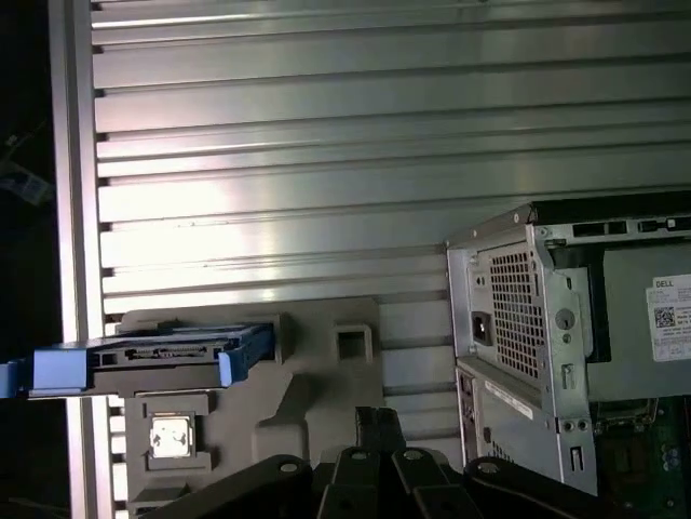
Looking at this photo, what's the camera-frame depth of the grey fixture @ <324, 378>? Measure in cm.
I'd estimate 36.3cm.
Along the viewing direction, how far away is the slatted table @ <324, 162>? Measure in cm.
Its depth is about 37.7cm.
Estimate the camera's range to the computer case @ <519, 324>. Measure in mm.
Its depth is about 259mm.
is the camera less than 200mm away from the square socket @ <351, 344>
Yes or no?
No
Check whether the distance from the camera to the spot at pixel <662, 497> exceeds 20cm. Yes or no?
Yes
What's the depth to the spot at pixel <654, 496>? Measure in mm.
The spot at pixel <654, 496> sits about 350mm away.
